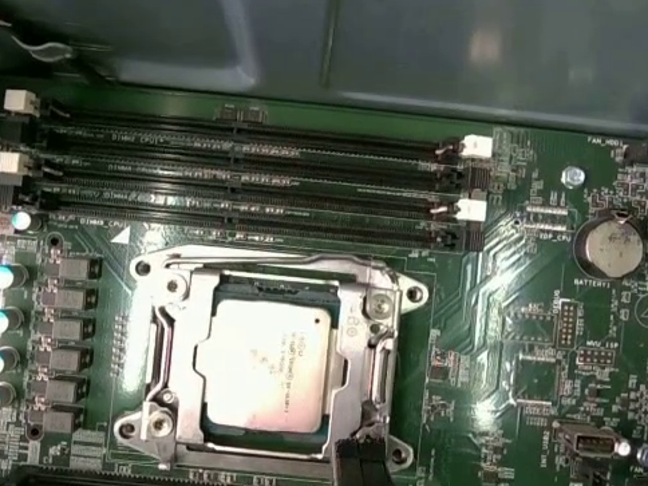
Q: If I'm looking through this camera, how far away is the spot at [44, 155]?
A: 174 mm
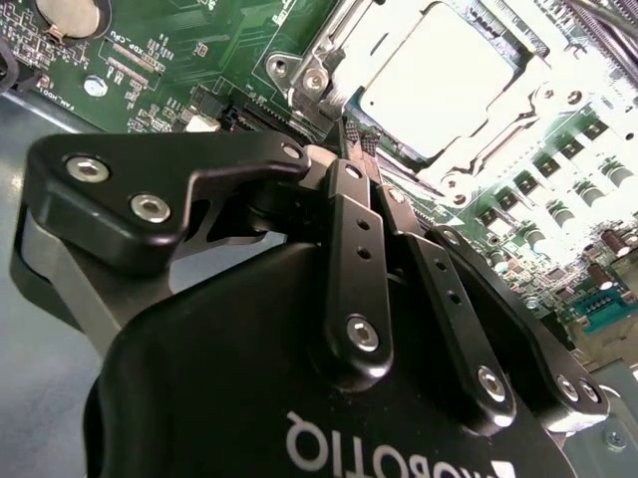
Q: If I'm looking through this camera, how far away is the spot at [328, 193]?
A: 112 mm
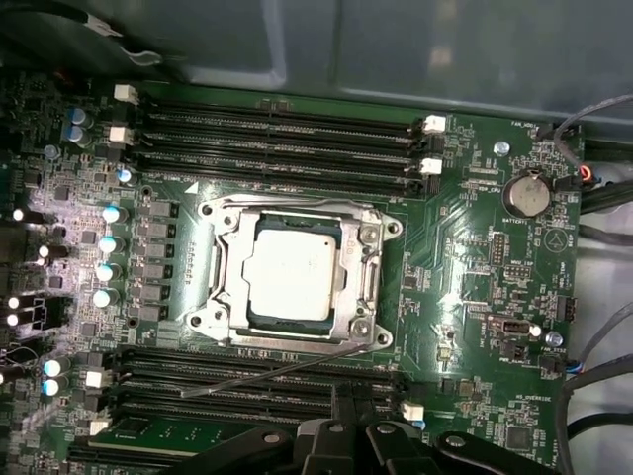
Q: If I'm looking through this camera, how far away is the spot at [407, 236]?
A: 199 mm
